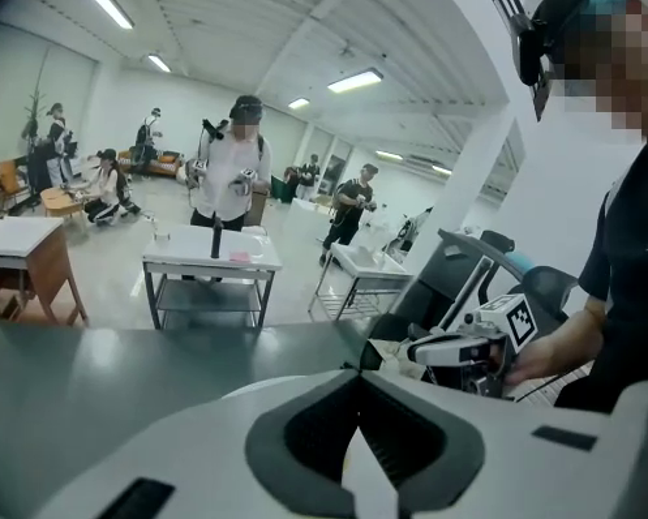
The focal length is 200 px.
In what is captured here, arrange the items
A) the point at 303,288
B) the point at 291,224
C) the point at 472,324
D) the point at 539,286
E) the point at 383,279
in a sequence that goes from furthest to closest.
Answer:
the point at 291,224 > the point at 303,288 > the point at 383,279 > the point at 539,286 > the point at 472,324

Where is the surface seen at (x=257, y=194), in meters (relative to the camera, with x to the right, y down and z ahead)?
(-1.040, -1.003, 3.026)

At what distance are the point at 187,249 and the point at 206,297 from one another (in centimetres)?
36.9

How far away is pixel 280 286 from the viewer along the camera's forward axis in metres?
2.265

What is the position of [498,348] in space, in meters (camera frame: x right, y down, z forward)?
(0.230, 0.117, 0.183)

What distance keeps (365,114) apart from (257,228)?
3.015 meters

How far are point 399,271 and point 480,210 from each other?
13.661 feet

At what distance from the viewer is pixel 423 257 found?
170.2 cm

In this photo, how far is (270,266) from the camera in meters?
1.094

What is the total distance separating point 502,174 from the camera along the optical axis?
2822 millimetres

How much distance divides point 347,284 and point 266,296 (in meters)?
1.740

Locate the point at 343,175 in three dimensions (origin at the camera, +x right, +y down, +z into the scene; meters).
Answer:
(0.489, -2.326, 5.260)

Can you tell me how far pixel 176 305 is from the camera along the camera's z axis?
1032mm

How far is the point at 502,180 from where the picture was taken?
9.921 feet

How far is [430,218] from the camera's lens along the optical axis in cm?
166.4

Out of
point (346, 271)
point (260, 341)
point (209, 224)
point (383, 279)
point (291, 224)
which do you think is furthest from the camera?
point (291, 224)

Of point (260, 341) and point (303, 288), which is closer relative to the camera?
point (260, 341)

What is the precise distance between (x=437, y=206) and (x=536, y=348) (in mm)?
1744

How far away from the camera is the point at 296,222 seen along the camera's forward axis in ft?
12.999

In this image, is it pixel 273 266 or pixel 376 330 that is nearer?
pixel 376 330

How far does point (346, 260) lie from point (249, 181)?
2.872 ft

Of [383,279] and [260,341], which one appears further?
[383,279]

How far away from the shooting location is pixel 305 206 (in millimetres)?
3824
